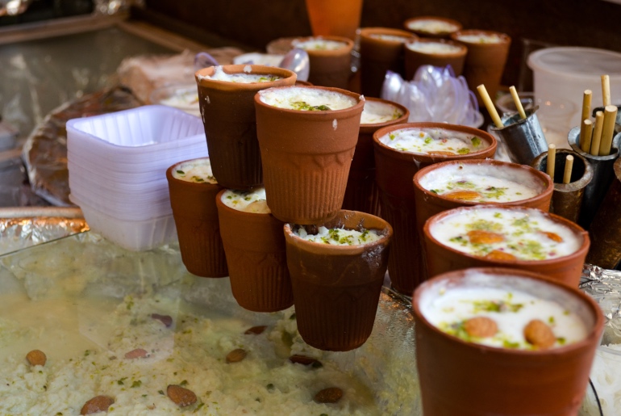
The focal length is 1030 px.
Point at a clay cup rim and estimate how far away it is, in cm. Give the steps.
Position in the image: (525, 275)
Edge pixels: (412, 296), (602, 325)
Span in the image = sqrt((602 - 412)^2 + (325 - 296)^2) = 192 px
Physical span: about 8.4 cm
Distance from the camera = focal length * physical span / span in the image = 1030 * 8.4 / 192 = 45.1 cm
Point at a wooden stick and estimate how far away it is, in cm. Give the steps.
Position in the image: (607, 130)
Edge pixels: (603, 155), (611, 106)
Span in the image = sqrt((611 - 603)^2 + (155 - 106)^2) = 50 px
Physical span: about 2.9 cm
Distance from the camera = focal length * physical span / span in the image = 1030 * 2.9 / 50 = 59.7 cm
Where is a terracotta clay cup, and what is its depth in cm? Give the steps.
Position in the image: (404, 197)
Edge pixels: (393, 286), (427, 123)
Span in the image = sqrt((427 - 393)^2 + (286 - 123)^2) = 167 px
Physical span: about 9.7 cm
Distance from the camera = focal length * physical span / span in the image = 1030 * 9.7 / 167 = 59.8 cm
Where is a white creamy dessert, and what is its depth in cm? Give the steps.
Position in the image: (500, 314)
Edge pixels: (419, 303), (585, 329)
Span in the image = sqrt((585 - 419)^2 + (329 - 303)^2) = 168 px
Physical span: about 7.5 cm
Distance from the camera = focal length * physical span / span in the image = 1030 * 7.5 / 168 = 46.0 cm
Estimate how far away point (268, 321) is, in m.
0.67
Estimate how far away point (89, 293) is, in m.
0.71
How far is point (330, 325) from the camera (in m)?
0.59
